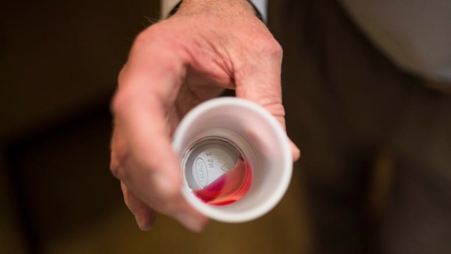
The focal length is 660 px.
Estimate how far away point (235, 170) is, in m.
0.386
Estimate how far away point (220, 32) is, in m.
0.370
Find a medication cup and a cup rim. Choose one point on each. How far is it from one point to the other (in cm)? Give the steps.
Medication cup: pixel (232, 159), depth ≈ 38.9 cm
Cup rim: pixel (283, 170), depth ≈ 33.4 cm
Offset in the image plane ≈ 2.5 cm
Depth offset = 38.9 - 33.4 = 5.5 cm
Total distance = √(offset in the image plane² + depth offset²) = √(2.5² + 5.5²) = 6.0 cm
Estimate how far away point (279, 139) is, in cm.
33.5
